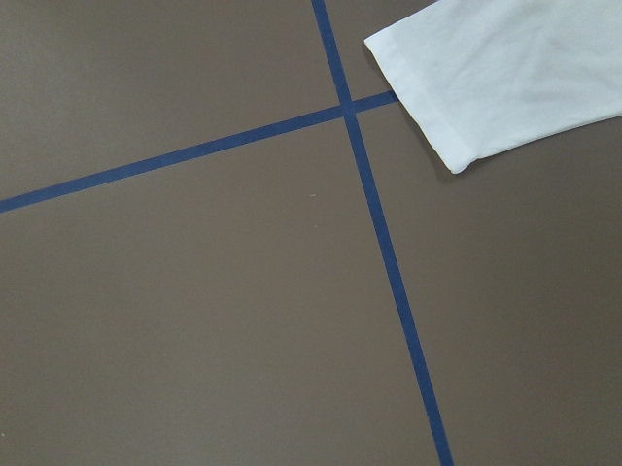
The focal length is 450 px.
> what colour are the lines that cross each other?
the crossing lines are dark blue.
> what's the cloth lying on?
a flat brown surface
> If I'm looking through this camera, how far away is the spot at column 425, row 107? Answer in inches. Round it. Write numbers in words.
Fourteen inches
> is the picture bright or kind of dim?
kind of dim
